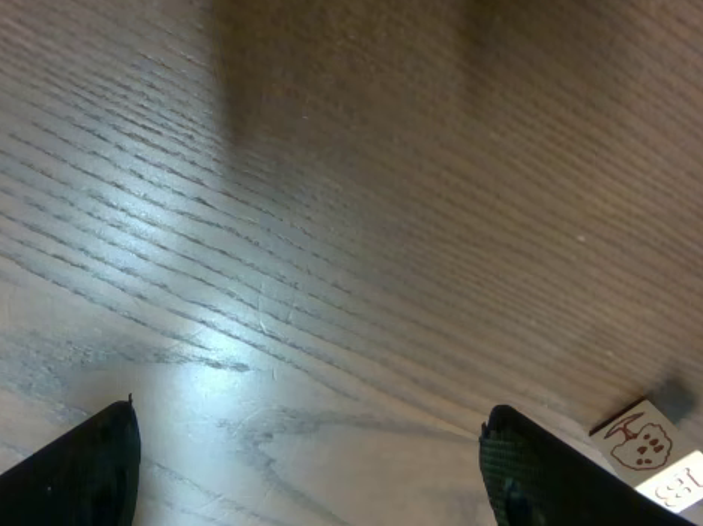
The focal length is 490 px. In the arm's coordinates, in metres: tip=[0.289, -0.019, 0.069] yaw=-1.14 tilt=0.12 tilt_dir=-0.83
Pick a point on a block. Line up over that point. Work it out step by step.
Block: at (658, 460)
Going straight down, the gripper lands at: (282, 259)
Error right in the picture: about 0.148 m
Error up in the picture: about -0.082 m
Picture right, in the arm's axes = (cos(yaw), sin(yaw)) = (cos(-1.14), sin(-1.14)) = (0.418, -0.909)
Picture up, in the arm's axes = (-sin(yaw), cos(yaw)) = (0.909, 0.418)
Move = error right * picture right + error up * picture up = 0.148 * (0.418, -0.909) + (-0.082) * (0.909, 0.418) = (-0.013, -0.169) m
New position = tip + move = (0.289, -0.019) + (-0.013, -0.169) = (0.276, -0.188) m
Length of the move = sqrt((-0.013)^2 + (-0.169)^2) = 0.169 m
Lined up before the move (within 0.02 m)? 0.169 >= 0.02, so no
